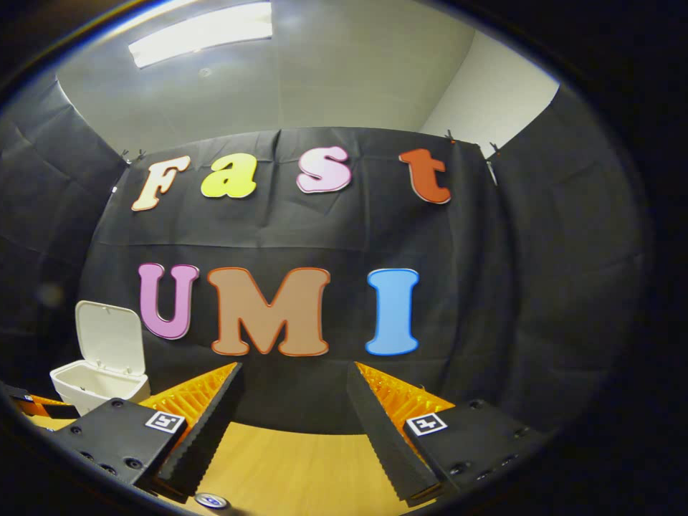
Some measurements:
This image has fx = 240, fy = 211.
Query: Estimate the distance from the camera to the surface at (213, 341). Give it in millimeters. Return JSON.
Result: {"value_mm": 582}
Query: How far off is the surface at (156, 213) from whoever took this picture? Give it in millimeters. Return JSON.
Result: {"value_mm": 669}
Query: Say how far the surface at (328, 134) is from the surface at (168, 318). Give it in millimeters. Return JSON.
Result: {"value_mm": 984}
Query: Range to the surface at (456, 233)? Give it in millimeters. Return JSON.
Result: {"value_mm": 744}
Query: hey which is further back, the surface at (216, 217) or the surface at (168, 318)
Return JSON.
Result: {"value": "surface at (216, 217)"}
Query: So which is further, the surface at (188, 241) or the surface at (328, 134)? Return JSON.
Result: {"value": "surface at (328, 134)"}
